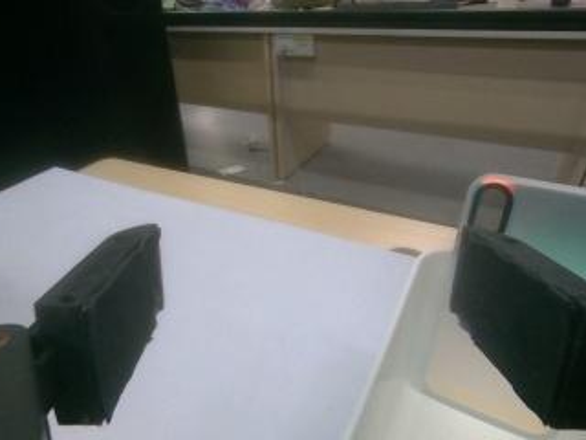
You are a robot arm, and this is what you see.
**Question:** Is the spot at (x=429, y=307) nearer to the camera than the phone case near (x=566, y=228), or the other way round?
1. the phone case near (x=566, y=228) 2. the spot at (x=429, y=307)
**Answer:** 1

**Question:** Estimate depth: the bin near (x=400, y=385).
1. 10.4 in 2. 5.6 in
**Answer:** 1

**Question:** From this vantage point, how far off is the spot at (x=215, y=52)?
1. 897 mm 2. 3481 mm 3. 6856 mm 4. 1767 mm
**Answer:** 4

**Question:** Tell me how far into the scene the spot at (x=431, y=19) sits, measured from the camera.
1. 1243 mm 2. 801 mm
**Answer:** 1

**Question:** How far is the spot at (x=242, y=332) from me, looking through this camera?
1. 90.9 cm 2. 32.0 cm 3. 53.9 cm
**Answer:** 2

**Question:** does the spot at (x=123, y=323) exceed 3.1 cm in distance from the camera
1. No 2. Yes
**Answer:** 2

